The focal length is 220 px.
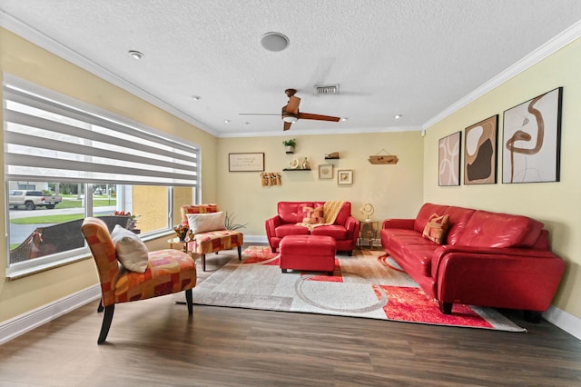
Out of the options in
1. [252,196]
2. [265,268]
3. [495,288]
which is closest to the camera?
[495,288]

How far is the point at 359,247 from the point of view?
459 cm

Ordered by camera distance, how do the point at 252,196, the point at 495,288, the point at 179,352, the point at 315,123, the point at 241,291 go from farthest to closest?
the point at 252,196
the point at 315,123
the point at 241,291
the point at 495,288
the point at 179,352

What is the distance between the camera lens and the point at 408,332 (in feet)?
6.15

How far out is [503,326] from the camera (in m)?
1.95

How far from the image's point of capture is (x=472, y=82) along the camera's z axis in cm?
278

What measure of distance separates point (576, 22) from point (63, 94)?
4653mm

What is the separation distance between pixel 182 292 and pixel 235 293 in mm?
647

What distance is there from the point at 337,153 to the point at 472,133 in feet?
7.65

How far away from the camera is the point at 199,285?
2.77 m

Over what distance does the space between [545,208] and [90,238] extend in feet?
13.3

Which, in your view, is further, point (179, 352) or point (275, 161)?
point (275, 161)

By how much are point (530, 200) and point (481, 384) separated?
1.94m

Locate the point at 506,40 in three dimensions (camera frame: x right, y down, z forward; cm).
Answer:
(197, -140, 200)

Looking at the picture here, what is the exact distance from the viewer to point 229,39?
200cm

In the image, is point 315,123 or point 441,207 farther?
point 315,123

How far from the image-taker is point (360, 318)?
2090 millimetres

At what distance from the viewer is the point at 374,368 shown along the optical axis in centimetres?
151

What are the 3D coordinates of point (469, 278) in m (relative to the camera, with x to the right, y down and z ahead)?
(1.63, 0.77, 1.99)

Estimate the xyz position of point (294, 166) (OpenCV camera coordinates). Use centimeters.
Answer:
(9, -61, 500)

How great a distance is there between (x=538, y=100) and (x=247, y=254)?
431 centimetres

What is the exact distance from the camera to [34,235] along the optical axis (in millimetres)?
2107
